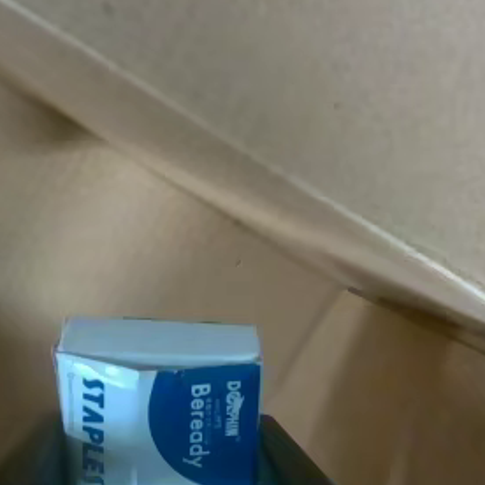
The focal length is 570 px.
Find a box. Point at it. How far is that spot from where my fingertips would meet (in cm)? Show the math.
Where the fingertips would meet: at (158, 439), depth ~ 9.5 cm
Box: at (155, 378), depth ~ 7.8 cm
Ahead = object depth - fingertip depth = 7.8 - 9.5 = -1.7 cm
Right of the fingertips ~ 0.0 cm
Down from the fingertips ~ -1.4 cm
Total distance = sqrt(ahead**2 + right**2 + down**2) = sqrt((-1.7)**2 + 0.0**2 + (-1.4)**2) = 2.2 cm
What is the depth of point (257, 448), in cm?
8.1
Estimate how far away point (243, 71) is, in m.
0.090
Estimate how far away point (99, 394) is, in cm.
7.9
